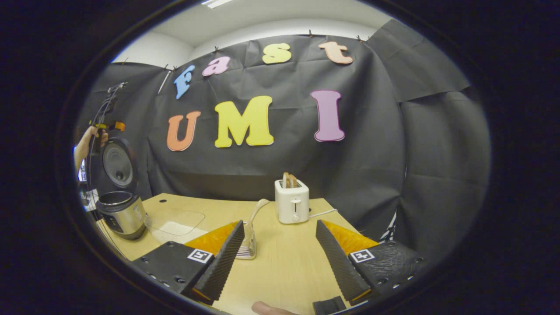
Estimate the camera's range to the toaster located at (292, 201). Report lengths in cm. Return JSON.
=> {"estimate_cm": 50.9}
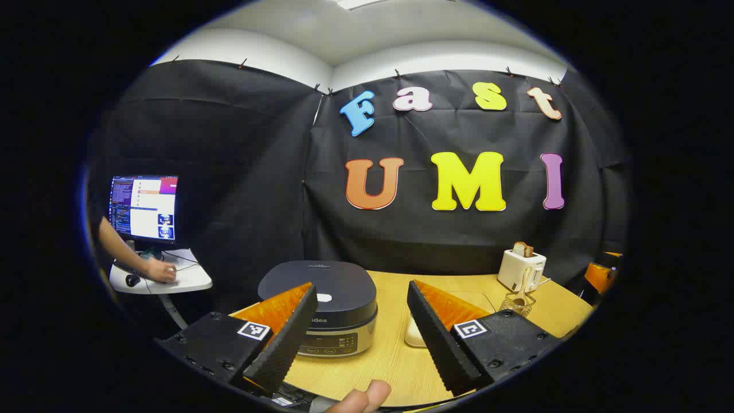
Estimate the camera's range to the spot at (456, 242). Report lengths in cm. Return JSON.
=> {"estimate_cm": 68.2}
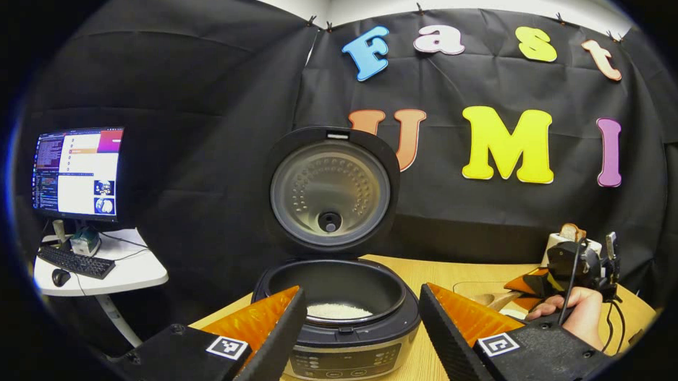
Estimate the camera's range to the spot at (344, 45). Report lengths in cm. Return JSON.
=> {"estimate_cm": 92.4}
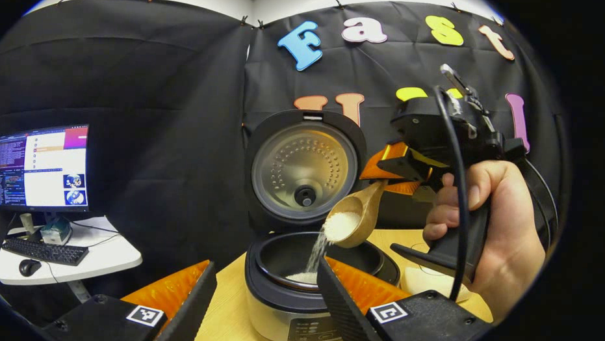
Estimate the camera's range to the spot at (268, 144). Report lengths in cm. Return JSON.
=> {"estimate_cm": 31.2}
